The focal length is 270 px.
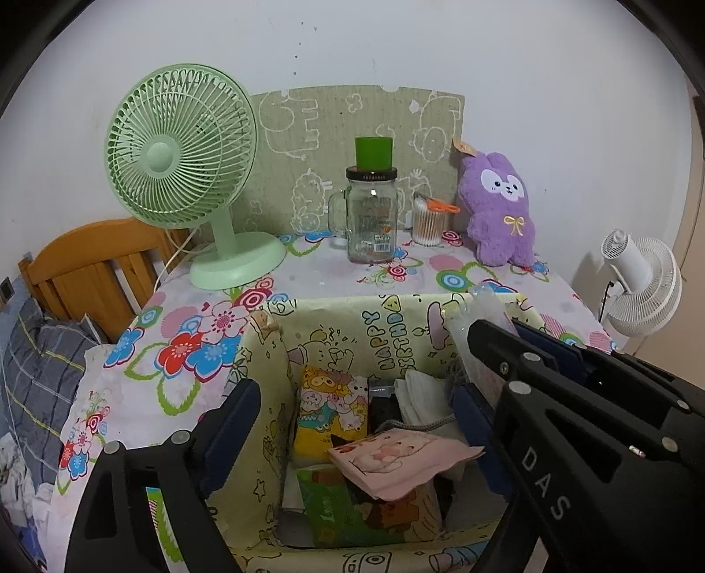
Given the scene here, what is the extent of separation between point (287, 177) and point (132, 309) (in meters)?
0.599

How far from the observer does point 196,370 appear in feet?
0.810

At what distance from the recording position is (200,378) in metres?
0.240

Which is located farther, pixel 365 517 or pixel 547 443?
pixel 365 517

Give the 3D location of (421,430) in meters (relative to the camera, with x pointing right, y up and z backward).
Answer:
(0.038, -0.070, -0.142)

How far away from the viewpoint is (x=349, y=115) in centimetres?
38.5

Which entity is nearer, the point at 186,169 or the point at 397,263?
the point at 186,169

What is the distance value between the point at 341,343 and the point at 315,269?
0.233 m

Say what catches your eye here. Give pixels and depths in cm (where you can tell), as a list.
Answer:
- pink packet (396, 462)
- purple plush rabbit (498, 206): 37.5 cm
- wooden headboard (88, 264)
- yellow cartoon-print box (352, 321): 17.7 cm
- yellow packet (331, 414): 16.7 cm
- green fan (185, 176): 23.1 cm

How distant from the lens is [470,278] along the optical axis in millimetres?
374

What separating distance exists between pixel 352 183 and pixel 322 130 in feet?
0.528

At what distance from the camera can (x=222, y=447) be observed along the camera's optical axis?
72 mm

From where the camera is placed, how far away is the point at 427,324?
18.2 centimetres

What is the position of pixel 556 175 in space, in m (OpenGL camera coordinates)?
(0.456, 0.301, -0.435)

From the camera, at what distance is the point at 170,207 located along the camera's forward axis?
25.4 centimetres

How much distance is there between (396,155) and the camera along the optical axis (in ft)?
1.423

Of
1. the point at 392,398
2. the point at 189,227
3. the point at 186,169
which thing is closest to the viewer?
the point at 392,398

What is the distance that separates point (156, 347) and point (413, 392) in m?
0.304
